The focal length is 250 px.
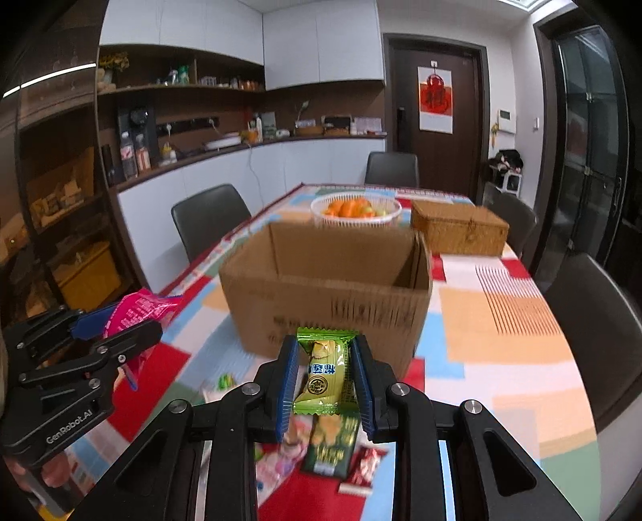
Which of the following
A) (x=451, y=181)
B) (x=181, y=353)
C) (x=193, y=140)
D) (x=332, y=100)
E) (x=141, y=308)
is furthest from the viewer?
(x=451, y=181)

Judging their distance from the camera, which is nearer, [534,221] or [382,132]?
[534,221]

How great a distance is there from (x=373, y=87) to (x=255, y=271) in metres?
2.194

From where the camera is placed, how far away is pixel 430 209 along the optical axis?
1.900 ft

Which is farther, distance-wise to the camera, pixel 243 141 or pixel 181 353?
pixel 243 141

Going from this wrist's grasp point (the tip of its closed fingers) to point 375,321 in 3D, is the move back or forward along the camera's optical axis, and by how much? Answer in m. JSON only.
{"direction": "forward", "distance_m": 0.108}

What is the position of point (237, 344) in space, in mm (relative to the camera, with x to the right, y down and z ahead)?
(-138, 107, 364)

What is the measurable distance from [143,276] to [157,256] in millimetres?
120

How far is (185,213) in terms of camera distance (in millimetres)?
836

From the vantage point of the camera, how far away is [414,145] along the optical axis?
2044 mm

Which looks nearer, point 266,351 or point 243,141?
point 266,351

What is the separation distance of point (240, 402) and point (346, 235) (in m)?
0.308

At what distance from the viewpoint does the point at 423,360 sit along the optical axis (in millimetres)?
320

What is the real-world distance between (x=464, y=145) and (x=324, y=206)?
205.8 centimetres

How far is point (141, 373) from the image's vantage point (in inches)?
11.85

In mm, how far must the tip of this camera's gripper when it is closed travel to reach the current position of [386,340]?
138

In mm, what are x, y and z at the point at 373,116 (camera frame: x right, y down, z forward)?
(434, -1429, 1839)

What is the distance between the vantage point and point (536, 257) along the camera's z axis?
143.9 centimetres

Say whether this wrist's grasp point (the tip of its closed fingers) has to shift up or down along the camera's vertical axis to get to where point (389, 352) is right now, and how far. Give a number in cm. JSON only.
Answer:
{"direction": "down", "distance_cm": 4.7}

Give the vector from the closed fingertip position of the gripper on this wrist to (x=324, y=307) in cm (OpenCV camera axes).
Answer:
(-0.2, -0.6, 11.6)

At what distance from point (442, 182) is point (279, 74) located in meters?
1.846

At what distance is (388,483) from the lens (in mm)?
184

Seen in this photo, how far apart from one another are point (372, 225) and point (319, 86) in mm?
1922

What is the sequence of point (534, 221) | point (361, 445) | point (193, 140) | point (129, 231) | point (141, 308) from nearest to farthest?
point (141, 308), point (361, 445), point (534, 221), point (129, 231), point (193, 140)

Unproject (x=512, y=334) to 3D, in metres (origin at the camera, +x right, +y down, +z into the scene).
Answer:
(0.326, 0.100, 0.333)

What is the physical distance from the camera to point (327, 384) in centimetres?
10.2

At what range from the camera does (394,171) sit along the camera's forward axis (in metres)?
1.589
